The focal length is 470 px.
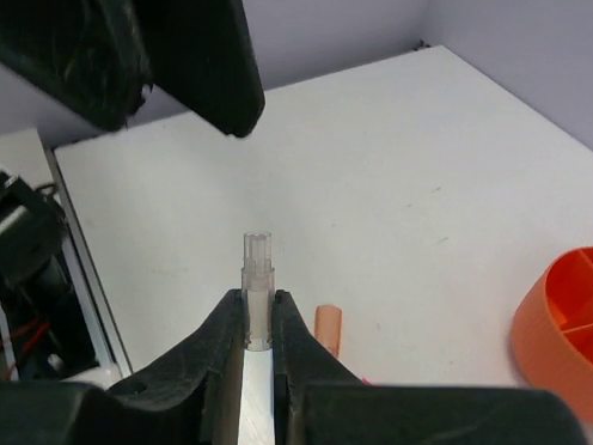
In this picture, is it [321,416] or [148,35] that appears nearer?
[321,416]

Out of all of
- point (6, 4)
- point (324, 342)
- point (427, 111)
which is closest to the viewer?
point (6, 4)

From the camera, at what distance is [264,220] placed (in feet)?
1.880

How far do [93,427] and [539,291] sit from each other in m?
0.452

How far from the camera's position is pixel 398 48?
93.5 cm

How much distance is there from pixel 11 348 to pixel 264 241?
1.361ft

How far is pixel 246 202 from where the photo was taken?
592mm

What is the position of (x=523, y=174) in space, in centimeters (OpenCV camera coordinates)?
(31.2, -6.6, 66.1)

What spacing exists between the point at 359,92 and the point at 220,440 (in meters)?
0.751

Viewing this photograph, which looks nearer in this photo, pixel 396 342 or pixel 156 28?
pixel 156 28

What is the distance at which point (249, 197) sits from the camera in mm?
597

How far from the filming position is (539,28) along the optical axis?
716 millimetres

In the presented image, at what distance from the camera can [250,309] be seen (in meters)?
0.134

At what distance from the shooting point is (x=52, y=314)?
455 mm

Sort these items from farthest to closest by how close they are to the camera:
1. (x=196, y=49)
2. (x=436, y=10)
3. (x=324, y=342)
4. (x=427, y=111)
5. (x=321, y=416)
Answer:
1. (x=436, y=10)
2. (x=427, y=111)
3. (x=324, y=342)
4. (x=196, y=49)
5. (x=321, y=416)

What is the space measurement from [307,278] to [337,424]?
491mm

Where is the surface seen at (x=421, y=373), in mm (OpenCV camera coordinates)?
(121, 147, 452)

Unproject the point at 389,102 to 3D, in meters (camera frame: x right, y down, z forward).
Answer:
(0.146, -0.190, 0.760)

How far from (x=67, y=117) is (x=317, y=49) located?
16.79 inches

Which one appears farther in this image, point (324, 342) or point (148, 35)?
point (324, 342)

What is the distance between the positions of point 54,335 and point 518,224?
54.7 cm

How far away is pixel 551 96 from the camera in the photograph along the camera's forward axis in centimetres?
73.4

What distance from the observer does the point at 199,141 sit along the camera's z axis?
66.7cm
